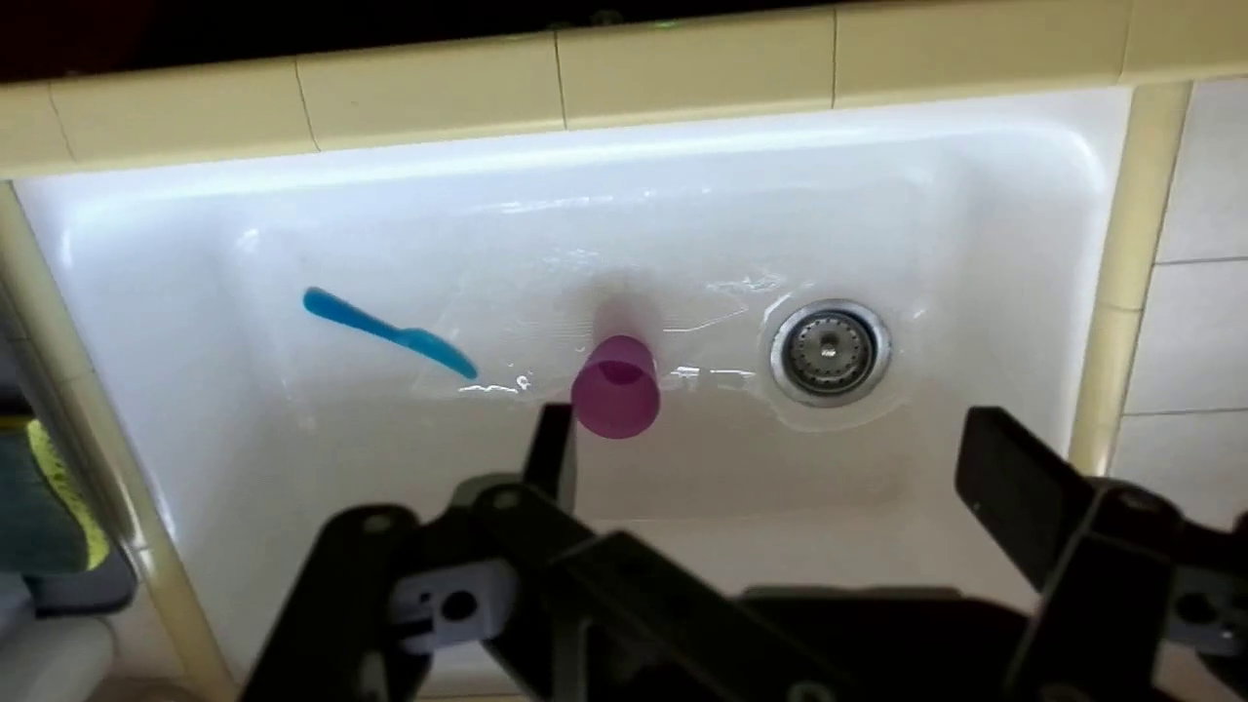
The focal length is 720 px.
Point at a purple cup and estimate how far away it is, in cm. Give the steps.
Position in the image: (615, 394)
Opposite edges: (571, 396), (656, 380)
Apparent span = √((656 − 571)² + (396 − 380)²) = 86 px
Physical span ≈ 7.9 cm
Depth = focal length × physical span / apparent span = 720 × 7.9 / 86 = 66.1 cm
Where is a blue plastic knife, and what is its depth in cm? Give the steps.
Position in the image: (389, 331)
Opposite edges: (304, 294), (476, 367)
Apparent span = √((476 − 304)² + (367 − 294)²) = 187 px
Physical span ≈ 17.1 cm
Depth = focal length × physical span / apparent span = 720 × 17.1 / 187 = 65.8 cm
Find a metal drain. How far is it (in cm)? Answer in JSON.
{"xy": [830, 352], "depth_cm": 68.2}
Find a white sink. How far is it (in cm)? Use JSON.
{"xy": [740, 488], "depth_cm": 74.2}
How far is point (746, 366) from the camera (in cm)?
68.7
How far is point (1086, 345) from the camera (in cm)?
50.0
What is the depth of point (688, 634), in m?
0.080
